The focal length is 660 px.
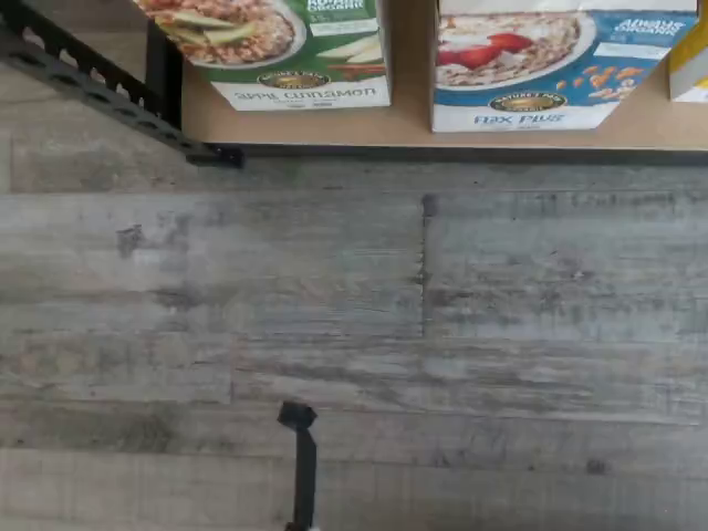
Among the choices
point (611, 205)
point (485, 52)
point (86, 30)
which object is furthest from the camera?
point (86, 30)

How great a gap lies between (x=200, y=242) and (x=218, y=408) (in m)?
0.158

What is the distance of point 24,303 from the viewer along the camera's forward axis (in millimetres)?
654

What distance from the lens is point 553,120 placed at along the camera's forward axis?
0.484 meters

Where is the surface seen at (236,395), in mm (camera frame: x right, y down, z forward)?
(-121, 111, 632)

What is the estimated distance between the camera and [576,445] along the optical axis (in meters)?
0.599

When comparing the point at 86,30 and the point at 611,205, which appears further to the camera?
the point at 86,30

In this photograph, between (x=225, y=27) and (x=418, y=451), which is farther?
(x=418, y=451)

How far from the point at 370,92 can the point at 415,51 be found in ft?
0.214

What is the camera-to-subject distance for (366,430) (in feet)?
2.031

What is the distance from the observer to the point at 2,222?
25.79 inches

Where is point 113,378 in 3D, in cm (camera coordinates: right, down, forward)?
(-24.1, 9.7, 64.5)

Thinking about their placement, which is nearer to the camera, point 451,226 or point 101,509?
point 451,226

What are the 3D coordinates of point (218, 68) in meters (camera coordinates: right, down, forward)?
(-0.095, -0.137, 0.438)

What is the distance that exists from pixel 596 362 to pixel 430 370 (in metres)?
0.147

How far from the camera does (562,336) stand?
59.9cm

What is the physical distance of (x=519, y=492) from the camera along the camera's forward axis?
60.5 centimetres

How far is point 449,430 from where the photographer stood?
24.04 inches

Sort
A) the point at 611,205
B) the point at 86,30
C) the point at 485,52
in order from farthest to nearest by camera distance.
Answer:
1. the point at 86,30
2. the point at 611,205
3. the point at 485,52

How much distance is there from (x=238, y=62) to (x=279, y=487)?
391 mm

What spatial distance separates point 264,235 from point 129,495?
28.2 cm

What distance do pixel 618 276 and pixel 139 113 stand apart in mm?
417

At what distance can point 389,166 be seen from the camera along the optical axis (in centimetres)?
61.6
